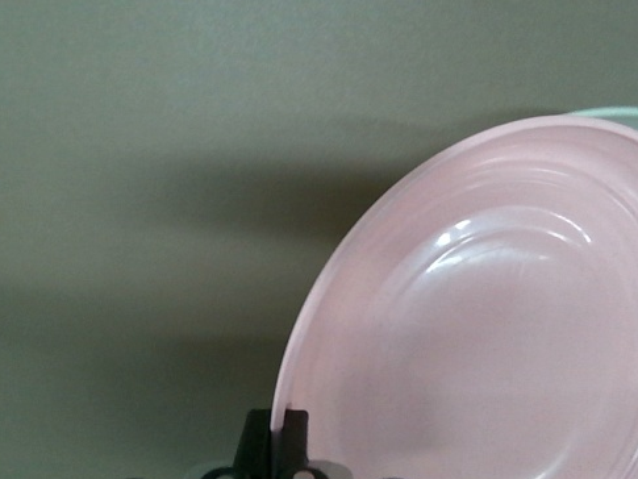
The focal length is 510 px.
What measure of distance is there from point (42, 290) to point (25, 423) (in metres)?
0.078

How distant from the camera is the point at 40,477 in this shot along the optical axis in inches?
10.77

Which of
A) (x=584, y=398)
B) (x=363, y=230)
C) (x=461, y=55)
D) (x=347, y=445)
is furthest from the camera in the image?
(x=461, y=55)

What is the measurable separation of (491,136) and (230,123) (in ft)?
0.408

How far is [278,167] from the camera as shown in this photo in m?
0.234

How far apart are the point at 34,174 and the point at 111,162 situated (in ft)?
0.120

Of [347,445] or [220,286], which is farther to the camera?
[220,286]

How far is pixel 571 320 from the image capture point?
0.582 ft

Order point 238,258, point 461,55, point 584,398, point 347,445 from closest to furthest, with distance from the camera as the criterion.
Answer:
point 347,445 → point 584,398 → point 461,55 → point 238,258

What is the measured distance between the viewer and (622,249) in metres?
0.171

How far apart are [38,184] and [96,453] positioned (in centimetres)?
14.7

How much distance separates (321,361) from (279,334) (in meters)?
0.100

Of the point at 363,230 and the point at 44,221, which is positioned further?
the point at 44,221

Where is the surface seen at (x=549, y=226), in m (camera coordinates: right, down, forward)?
(0.074, -0.004, 0.166)

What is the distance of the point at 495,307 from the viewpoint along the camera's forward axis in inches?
6.75

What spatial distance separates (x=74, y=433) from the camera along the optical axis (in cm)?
26.7

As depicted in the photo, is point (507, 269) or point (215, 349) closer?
point (507, 269)

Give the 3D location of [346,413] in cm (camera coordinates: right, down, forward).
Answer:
(0.9, 5.6, 16.4)

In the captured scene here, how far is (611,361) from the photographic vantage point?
183 mm

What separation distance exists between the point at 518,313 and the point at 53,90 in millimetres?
213

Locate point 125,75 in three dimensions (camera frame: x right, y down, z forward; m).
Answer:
(-0.085, -0.072, 0.223)

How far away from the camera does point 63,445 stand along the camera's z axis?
0.269 meters

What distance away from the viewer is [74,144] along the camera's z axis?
0.229 metres
